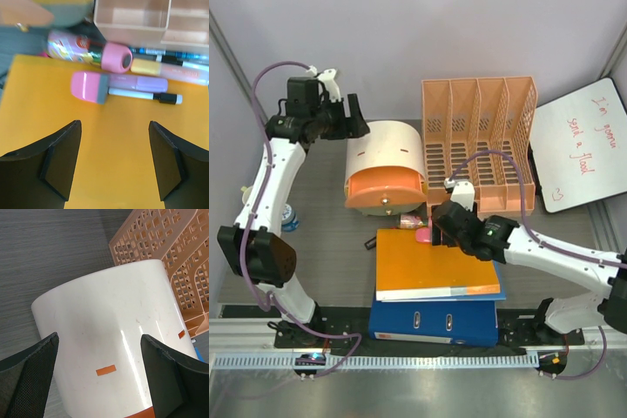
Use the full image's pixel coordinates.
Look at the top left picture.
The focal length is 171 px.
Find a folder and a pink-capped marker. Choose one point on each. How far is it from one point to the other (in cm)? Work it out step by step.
Folder: at (108, 152), depth ≈ 23.8 cm
Pink-capped marker: at (88, 87), depth ≈ 24.0 cm
Difference in the image plane ≈ 9.5 cm
Depth difference = 24.0 − 23.8 = 0.2 cm
Straight-line distance = √(difference in the image plane² + depth difference²) = √(9.5² + 0.2²) = 9.5 cm
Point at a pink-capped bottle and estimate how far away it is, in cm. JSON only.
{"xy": [86, 50], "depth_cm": 24.6}
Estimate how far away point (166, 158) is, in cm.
9.9
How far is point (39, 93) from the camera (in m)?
0.27
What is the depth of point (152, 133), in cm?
13.9
